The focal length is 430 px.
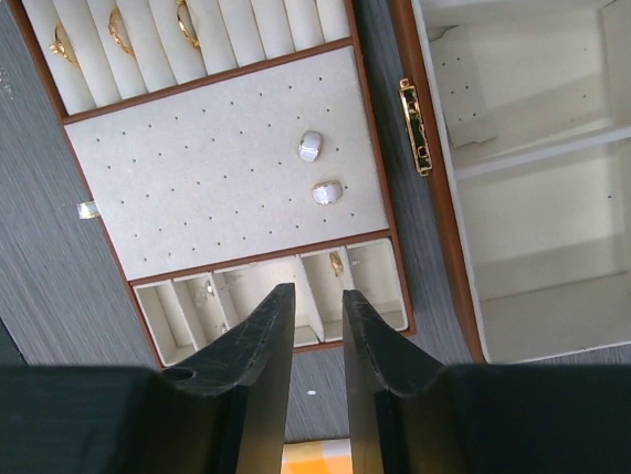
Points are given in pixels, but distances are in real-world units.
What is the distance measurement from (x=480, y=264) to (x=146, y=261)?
0.601ft

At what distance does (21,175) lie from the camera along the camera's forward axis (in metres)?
0.257

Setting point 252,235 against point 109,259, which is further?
point 109,259

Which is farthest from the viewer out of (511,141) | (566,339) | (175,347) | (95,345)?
(95,345)

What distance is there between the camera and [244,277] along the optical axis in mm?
256

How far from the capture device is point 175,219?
229 mm

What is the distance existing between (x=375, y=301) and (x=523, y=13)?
0.522 ft

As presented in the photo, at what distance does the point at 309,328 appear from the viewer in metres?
0.254

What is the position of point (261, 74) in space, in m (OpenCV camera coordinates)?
(-0.025, -0.075, 0.200)

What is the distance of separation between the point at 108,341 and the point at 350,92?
22.4cm

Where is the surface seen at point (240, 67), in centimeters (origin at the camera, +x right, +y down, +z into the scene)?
(-3.5, -7.8, 20.2)

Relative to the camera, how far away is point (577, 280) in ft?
0.759

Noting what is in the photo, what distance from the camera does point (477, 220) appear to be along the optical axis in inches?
8.96

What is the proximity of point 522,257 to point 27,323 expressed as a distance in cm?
31.5

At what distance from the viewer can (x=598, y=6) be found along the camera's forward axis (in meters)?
0.182

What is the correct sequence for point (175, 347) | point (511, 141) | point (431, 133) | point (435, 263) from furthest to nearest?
1. point (175, 347)
2. point (435, 263)
3. point (511, 141)
4. point (431, 133)

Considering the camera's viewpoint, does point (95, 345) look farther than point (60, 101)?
Yes

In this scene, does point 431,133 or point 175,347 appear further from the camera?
point 175,347

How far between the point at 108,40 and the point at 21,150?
0.096 m

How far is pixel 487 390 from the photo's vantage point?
3.2 cm

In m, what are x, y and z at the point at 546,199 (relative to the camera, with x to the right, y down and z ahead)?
(0.119, -0.019, 0.220)

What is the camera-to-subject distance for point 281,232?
0.737 feet

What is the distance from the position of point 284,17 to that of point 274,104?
38mm
